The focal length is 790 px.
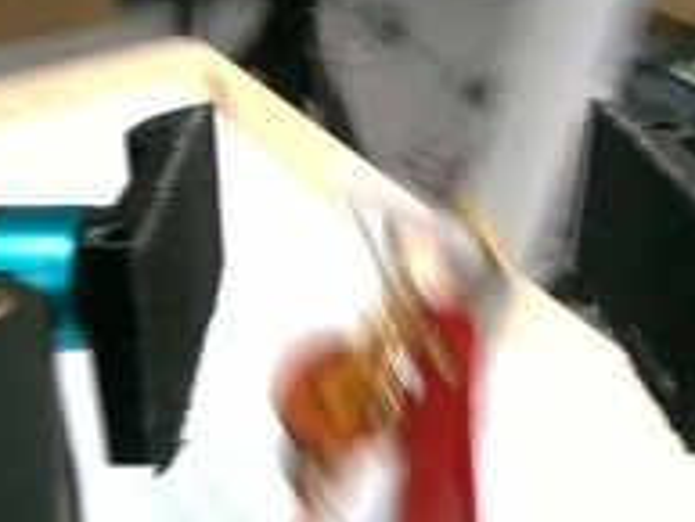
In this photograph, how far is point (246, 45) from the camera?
1.40 metres

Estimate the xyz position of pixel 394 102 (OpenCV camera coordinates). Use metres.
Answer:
(0.119, -0.405, 1.978)

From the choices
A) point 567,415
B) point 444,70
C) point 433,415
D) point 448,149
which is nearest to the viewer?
point 433,415

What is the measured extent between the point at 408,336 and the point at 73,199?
0.33 meters

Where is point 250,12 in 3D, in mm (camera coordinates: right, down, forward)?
(-282, -722, 2227)

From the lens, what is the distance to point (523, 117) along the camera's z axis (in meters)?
0.15

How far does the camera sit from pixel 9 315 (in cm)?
6.9

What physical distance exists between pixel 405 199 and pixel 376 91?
1.54 meters

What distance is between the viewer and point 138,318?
0.08 metres

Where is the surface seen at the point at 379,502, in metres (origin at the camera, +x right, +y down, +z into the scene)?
(0.011, 0.079, 0.262)

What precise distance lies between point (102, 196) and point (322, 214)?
0.439ft

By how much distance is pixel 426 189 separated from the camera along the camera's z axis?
170.7 centimetres

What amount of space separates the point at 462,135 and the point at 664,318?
1850mm

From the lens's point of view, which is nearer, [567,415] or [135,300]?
[135,300]

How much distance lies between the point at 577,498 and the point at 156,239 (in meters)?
0.32

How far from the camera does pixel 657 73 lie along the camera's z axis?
4.622 feet

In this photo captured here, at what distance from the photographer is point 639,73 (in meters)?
1.43

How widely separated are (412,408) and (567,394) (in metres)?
0.21

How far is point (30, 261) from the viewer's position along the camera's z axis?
0.08 metres

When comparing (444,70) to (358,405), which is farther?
(444,70)

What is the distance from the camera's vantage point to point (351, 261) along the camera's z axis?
1.489ft

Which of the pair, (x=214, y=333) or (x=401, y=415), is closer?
(x=401, y=415)

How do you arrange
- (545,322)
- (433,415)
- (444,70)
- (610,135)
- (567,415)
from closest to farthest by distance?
(610,135), (433,415), (567,415), (545,322), (444,70)
